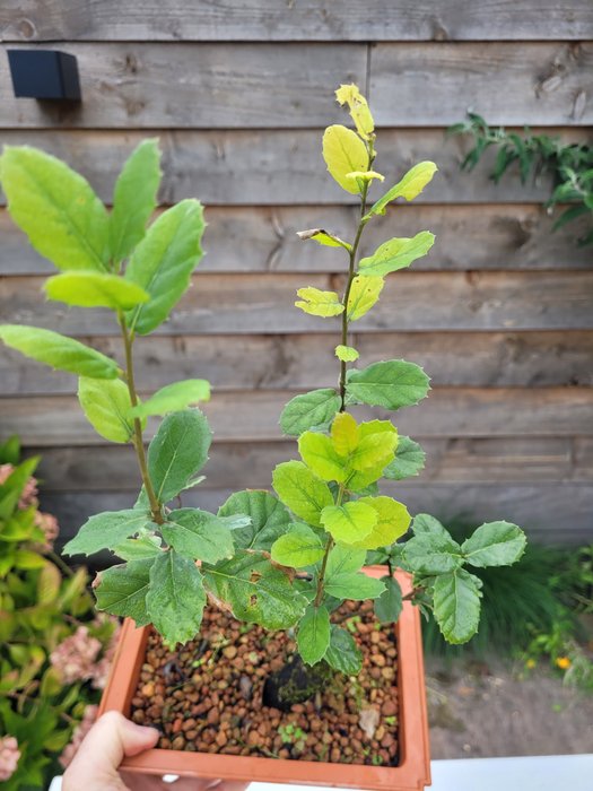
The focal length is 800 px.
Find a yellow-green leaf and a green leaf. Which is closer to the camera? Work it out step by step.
Yellow-green leaf: pixel (95, 290), depth ≈ 33.2 cm
Green leaf: pixel (165, 263), depth ≈ 36.6 cm
Comparison: 33.2 < 36.6
Answer: yellow-green leaf
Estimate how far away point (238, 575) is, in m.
0.479
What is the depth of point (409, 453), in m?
0.517
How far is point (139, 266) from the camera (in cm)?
36.1
